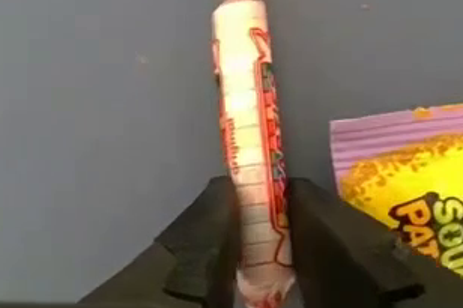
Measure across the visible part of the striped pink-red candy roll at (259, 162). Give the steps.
Actual size: about 1.2 cm
Edge pixels: (227, 164), (283, 161)
Size in the image = sqrt((283 - 227)^2 + (164 - 161)^2) = 56 px
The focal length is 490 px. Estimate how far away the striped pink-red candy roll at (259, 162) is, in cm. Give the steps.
Distance = focal length * actual size / size in the image = 490 * 1.2 / 56 = 10.5 cm
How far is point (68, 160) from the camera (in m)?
0.118
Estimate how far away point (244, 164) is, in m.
0.104
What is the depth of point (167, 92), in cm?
11.7
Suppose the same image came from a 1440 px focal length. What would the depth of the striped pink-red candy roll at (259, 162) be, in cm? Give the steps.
Distance = focal length * actual size / size in the image = 1440 * 1.2 / 56 = 30.9 cm
